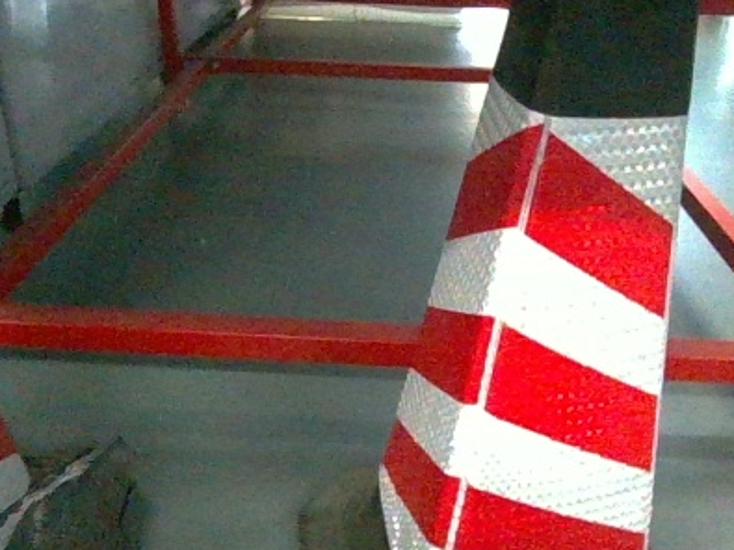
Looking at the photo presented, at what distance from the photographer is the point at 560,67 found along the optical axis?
44.9 centimetres

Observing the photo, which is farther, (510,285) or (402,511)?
(402,511)

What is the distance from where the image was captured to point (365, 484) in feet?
2.626

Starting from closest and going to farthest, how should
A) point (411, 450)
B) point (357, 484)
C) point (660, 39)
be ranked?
1. point (660, 39)
2. point (411, 450)
3. point (357, 484)

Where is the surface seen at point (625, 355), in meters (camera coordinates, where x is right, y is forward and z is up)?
(0.175, 0.507, -0.055)

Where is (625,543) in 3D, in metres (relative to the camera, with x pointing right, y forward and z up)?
(0.197, 0.559, -0.205)

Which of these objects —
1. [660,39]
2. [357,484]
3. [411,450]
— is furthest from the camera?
[357,484]

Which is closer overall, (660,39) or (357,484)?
(660,39)

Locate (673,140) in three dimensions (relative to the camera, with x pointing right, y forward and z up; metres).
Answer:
(0.186, 0.459, 0.082)

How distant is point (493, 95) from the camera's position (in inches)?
20.24

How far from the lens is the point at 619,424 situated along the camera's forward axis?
52.1 centimetres

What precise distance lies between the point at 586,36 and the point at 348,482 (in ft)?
1.751

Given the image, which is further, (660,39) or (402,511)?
(402,511)

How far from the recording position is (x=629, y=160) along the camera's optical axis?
466mm

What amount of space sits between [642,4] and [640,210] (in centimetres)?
12.3

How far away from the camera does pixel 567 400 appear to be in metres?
0.514

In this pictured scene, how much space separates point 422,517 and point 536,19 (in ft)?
1.194

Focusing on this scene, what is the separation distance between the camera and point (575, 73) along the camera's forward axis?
17.66 inches

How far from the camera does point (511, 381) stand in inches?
19.93

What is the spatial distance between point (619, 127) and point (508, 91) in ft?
0.248

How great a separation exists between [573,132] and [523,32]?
70mm

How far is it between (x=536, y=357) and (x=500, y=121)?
15.9cm

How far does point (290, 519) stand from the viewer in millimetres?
780
